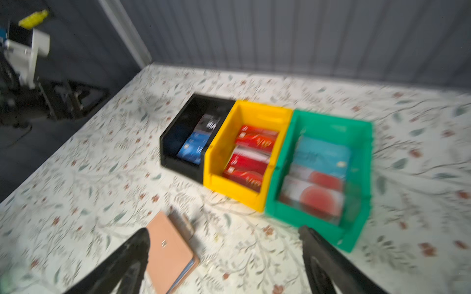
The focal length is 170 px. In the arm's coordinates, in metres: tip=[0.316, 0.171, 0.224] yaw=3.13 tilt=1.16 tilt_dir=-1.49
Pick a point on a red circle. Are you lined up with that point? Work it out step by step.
Red circle: pixel (313, 196)
Going straight down, the gripper lands at: (256, 269)
Error right in the image: about 0.105 m
Error up in the image: about 0.091 m
Image right, in the arm's axes = (cos(yaw), sin(yaw)) = (cos(3.13), sin(3.13)) = (-1.000, 0.012)
Image up, in the arm's axes = (-sin(yaw), cos(yaw)) = (-0.012, -1.000)
Move = error right * image right + error up * image up = 0.105 * (-1.000, 0.012) + 0.091 * (-0.012, -1.000) = (-0.106, -0.090) m
Goal = tip + move = (0.316, 0.171) + (-0.106, -0.090) = (0.210, 0.081) m
Distance to move = sqrt((-0.106)^2 + (-0.090)^2) = 0.139 m
Lined up (within 0.02 m)? 0.139 >= 0.02, so no
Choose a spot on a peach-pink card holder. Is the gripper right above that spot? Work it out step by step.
Peach-pink card holder: pixel (168, 252)
Going straight down, the gripper lands at: (256, 269)
Error right in the image: about -0.145 m
Error up in the image: about 0.022 m
Image right, in the arm's axes = (cos(yaw), sin(yaw)) = (cos(3.13), sin(3.13)) = (-1.000, 0.012)
Image up, in the arm's axes = (-sin(yaw), cos(yaw)) = (-0.012, -1.000)
Move = error right * image right + error up * image up = -0.145 * (-1.000, 0.012) + 0.022 * (-0.012, -1.000) = (0.145, -0.024) m
Goal = tip + move = (0.316, 0.171) + (0.145, -0.024) = (0.461, 0.147) m
Distance to move = sqrt(0.145^2 + (-0.024)^2) = 0.147 m
Lined up (within 0.02 m)? 0.147 >= 0.02, so no
